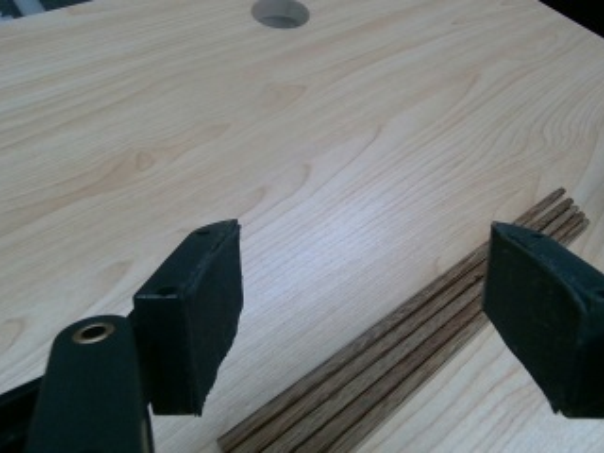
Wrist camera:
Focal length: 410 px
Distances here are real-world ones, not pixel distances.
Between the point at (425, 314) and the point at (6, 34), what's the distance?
34.2 centimetres
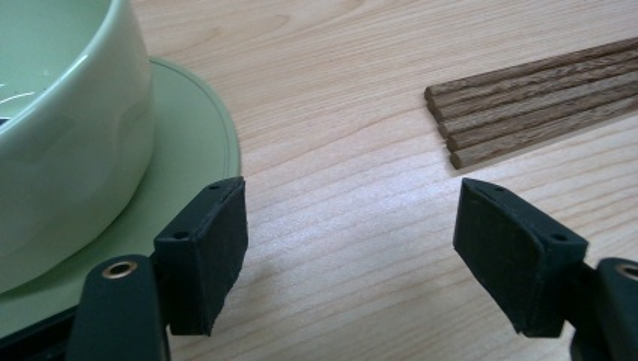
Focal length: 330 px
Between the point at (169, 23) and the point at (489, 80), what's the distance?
18.2 centimetres
